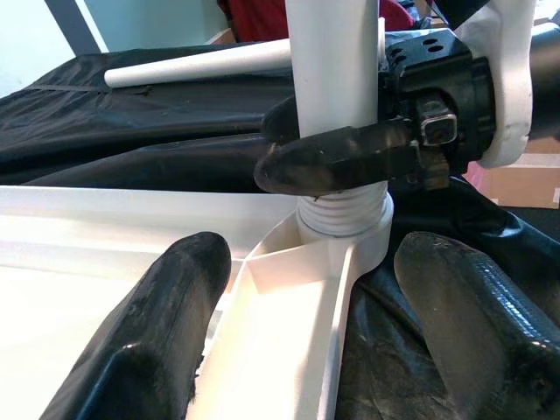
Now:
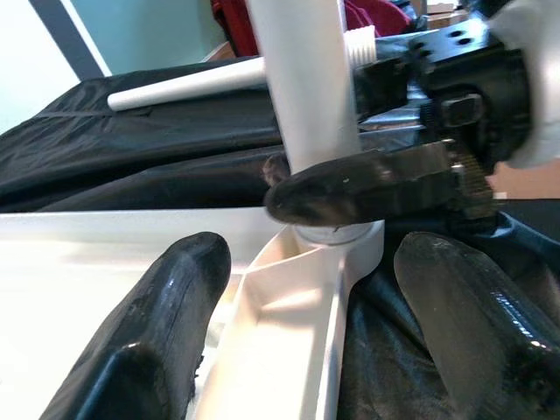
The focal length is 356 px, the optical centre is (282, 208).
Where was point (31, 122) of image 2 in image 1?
[21, 93]
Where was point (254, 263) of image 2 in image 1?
[254, 252]
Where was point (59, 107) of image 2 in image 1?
[53, 80]
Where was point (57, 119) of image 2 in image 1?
[49, 92]
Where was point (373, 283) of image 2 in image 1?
[376, 277]
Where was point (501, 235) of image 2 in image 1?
[509, 236]
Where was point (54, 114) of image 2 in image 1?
[47, 87]
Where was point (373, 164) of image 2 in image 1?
moved
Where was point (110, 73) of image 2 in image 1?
[108, 50]
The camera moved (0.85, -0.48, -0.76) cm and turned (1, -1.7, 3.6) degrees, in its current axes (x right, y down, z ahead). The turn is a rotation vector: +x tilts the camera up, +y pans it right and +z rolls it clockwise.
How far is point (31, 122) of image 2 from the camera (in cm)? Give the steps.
Same point in image 1: (21, 93)
Lens distortion: small
Without the rotation = (21, 93) rotated by (-1, 1.7, -3.6) degrees = (32, 118)
Disparity in y = 118 - 122 = -4 px, too small to triangulate
Estimated depth: about 57.6 cm
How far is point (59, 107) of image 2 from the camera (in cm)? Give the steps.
Same point in image 1: (53, 80)
Lens distortion: small
Without the rotation = (53, 80) rotated by (-1, 1.7, -3.6) degrees = (62, 103)
Disparity in y = 103 - 107 = -4 px, too small to triangulate
Estimated depth: about 60.0 cm
